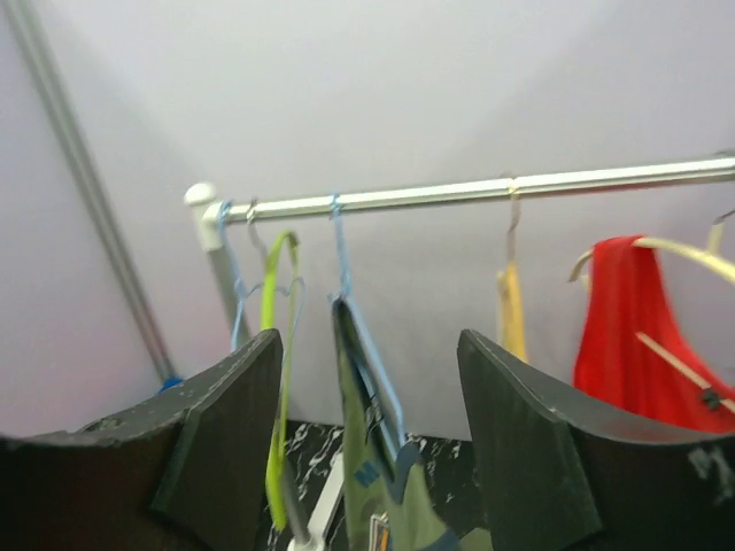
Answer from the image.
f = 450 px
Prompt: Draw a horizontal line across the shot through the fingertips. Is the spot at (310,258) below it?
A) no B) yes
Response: A

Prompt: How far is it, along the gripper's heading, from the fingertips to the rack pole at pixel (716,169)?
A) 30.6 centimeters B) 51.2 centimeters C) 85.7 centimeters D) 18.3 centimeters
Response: D

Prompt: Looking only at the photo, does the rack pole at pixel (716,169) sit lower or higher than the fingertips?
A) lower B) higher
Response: B

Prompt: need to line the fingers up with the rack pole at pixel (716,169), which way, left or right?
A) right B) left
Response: A

